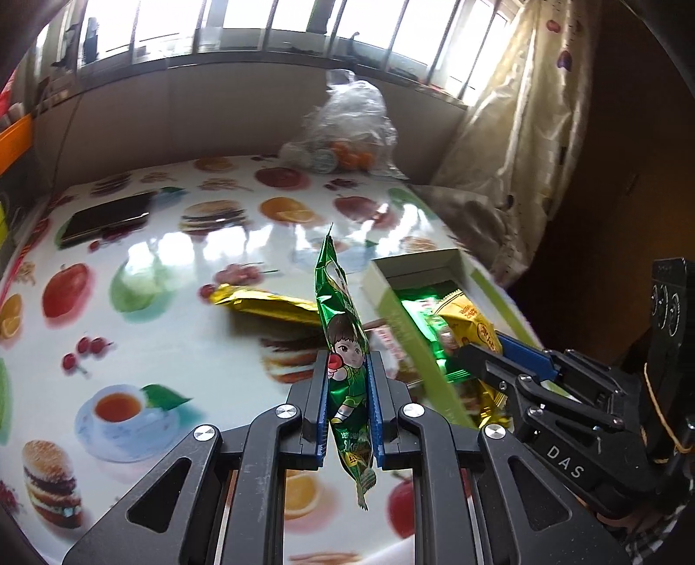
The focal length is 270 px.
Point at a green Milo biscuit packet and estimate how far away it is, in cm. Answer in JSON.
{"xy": [343, 304], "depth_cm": 11.4}
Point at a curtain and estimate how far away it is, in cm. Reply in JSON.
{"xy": [521, 131], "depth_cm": 47.3}
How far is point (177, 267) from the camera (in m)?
0.248
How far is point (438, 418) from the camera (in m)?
0.073
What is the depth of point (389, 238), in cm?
36.8
